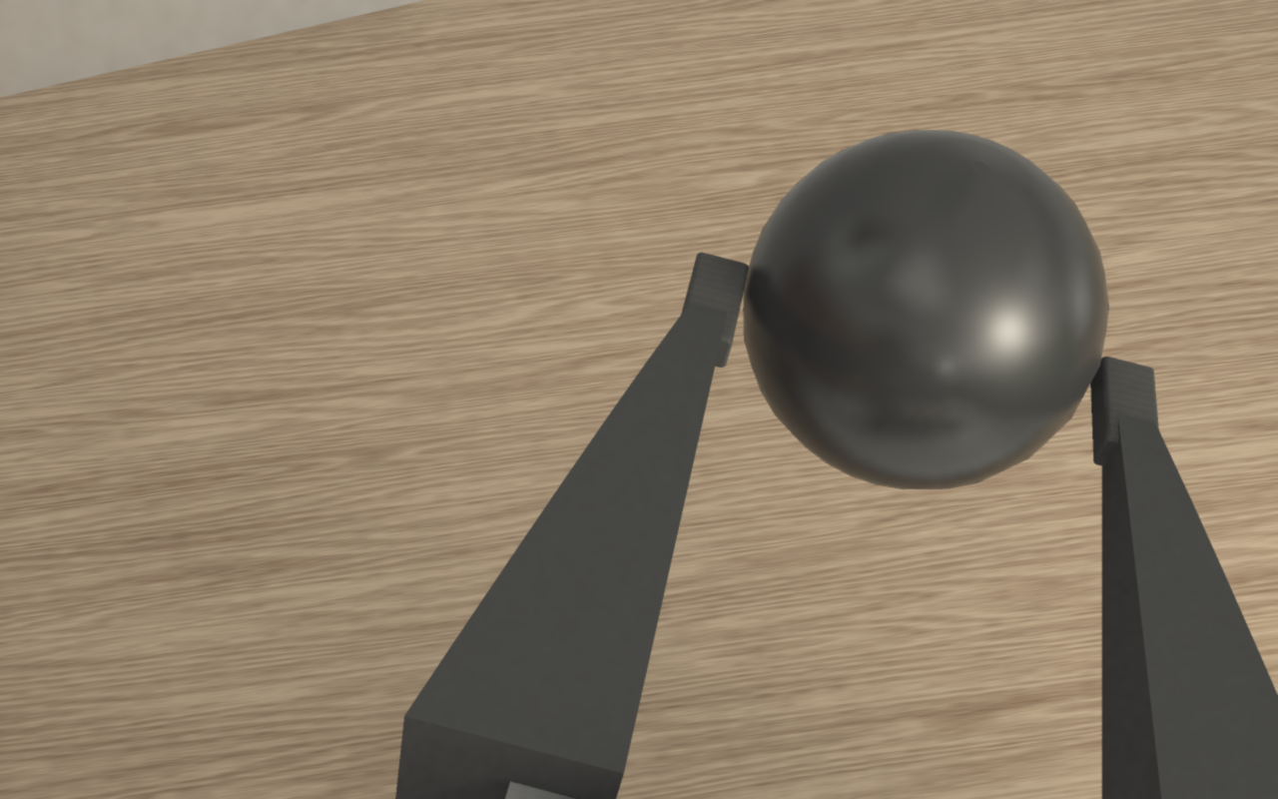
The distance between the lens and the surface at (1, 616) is 1.9 meters.
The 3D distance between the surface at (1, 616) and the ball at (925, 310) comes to 1.8 meters.
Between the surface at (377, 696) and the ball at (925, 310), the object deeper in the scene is the surface at (377, 696).
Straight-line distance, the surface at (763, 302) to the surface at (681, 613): 1.5 meters.
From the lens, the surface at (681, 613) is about 1.8 meters away.
